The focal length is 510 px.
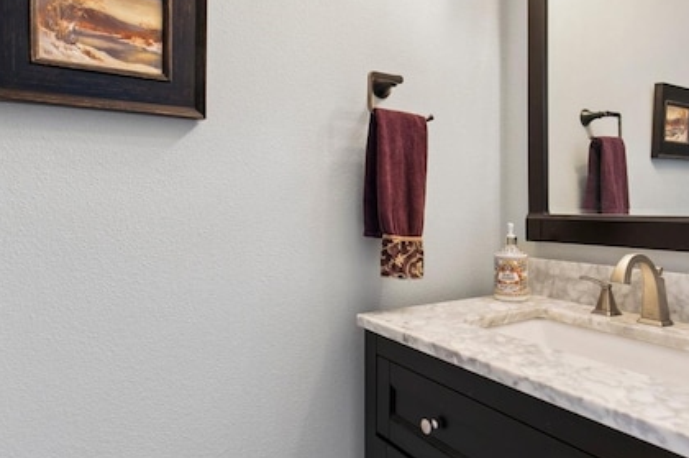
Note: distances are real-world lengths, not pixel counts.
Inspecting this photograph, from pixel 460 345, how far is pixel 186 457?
636 millimetres

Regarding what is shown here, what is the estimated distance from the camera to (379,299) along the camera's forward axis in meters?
1.35

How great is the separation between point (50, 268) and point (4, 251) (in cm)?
8

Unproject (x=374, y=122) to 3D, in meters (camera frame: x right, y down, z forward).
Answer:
(0.08, -0.26, 1.23)

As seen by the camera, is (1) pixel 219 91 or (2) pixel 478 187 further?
(2) pixel 478 187

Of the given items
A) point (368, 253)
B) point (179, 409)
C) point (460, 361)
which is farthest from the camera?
point (368, 253)

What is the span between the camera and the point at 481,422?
917mm

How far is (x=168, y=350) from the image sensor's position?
1090mm

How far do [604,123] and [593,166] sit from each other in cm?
11

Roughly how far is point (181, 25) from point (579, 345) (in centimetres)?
113

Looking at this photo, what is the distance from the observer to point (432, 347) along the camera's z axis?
1000 millimetres

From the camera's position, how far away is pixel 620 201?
1257mm

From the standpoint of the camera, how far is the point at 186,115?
106 cm

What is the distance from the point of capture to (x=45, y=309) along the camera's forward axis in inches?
38.4

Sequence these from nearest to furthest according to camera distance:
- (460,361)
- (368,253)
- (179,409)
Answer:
(460,361), (179,409), (368,253)

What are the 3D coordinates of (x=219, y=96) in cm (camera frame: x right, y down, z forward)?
(-28, -29, 112)

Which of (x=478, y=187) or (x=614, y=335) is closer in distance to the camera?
(x=614, y=335)

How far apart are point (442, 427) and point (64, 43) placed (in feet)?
3.38

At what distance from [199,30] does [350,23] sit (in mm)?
395

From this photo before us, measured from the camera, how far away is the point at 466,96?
148 centimetres

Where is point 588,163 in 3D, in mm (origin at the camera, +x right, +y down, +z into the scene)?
(654, -177, 1334)

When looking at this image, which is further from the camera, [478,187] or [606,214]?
[478,187]

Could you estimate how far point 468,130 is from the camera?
1493 millimetres
